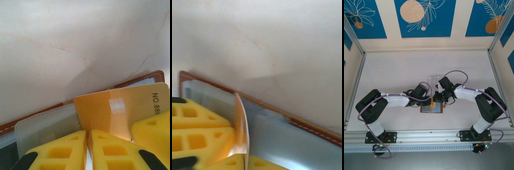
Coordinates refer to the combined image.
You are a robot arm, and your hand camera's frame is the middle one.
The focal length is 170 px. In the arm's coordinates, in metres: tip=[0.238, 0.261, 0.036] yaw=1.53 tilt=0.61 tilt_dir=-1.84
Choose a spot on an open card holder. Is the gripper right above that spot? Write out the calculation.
Open card holder: pixel (300, 143)
Where the gripper would land: (265, 144)
Offset right in the image: about 0.023 m
Offset up in the image: about 0.009 m
Image right, in the arm's axes = (cos(yaw), sin(yaw)) = (cos(1.53), sin(1.53)) = (0.041, 0.999)
Image up, in the arm's axes = (-sin(yaw), cos(yaw)) = (-0.999, 0.041)
Move = offset right * image right + offset up * image up = 0.023 * (0.041, 0.999) + 0.009 * (-0.999, 0.041) = (-0.008, 0.023) m
Target = tip + move = (0.238, 0.261) + (-0.008, 0.023) = (0.230, 0.284) m
Distance to move = sqrt((-0.008)^2 + 0.023^2) = 0.024 m
Lined up (within 0.02 m)? 0.024 >= 0.02, so no
